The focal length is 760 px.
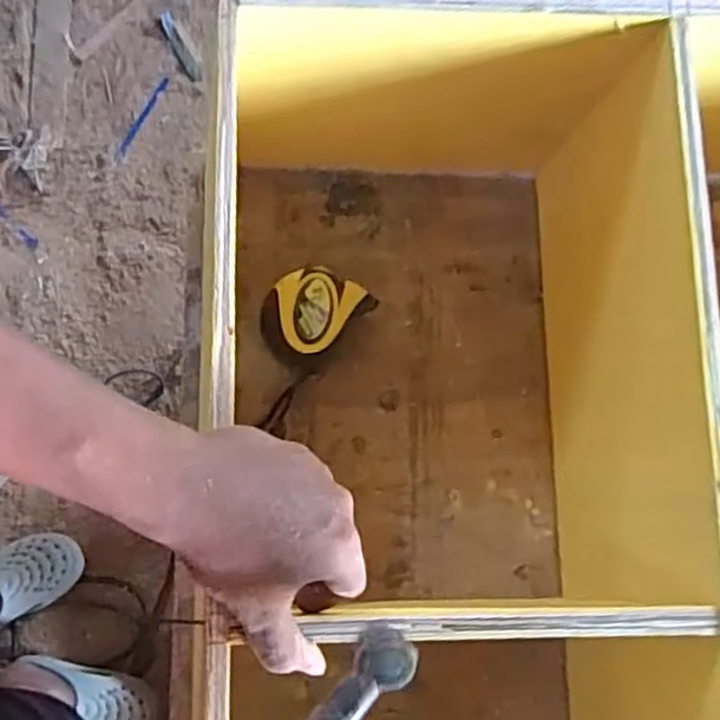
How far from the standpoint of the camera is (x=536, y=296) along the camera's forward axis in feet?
2.408

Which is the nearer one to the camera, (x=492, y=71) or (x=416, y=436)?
(x=492, y=71)

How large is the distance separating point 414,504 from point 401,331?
0.500 ft

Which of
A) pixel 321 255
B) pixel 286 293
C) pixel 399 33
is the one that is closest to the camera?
pixel 399 33

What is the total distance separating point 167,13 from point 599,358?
1379 mm

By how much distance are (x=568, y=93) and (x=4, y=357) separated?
47.8 centimetres

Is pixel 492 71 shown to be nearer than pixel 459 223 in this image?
Yes

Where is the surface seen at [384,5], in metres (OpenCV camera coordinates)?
(0.008, -0.226, 0.533)

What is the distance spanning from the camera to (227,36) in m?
0.502

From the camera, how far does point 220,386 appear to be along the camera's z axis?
1.474 ft

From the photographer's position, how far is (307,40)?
1.801 feet

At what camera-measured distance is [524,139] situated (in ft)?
2.338

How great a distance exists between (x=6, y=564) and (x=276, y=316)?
36.63 inches

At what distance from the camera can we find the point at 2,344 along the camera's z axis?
0.335 metres

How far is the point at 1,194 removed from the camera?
4.868ft

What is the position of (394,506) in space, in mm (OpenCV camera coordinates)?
(23, 128, 650)

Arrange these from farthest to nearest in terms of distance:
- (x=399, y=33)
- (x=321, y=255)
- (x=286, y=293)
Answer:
(x=321, y=255) > (x=286, y=293) > (x=399, y=33)

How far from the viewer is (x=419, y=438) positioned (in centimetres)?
67.2

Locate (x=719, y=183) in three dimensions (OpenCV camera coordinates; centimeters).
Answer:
(32.2, -15.7, 81.9)

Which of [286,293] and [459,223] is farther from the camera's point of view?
[459,223]

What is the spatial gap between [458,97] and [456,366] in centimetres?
21.6

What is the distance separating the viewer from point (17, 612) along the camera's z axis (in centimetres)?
122.1

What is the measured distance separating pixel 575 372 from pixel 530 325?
8.0 centimetres
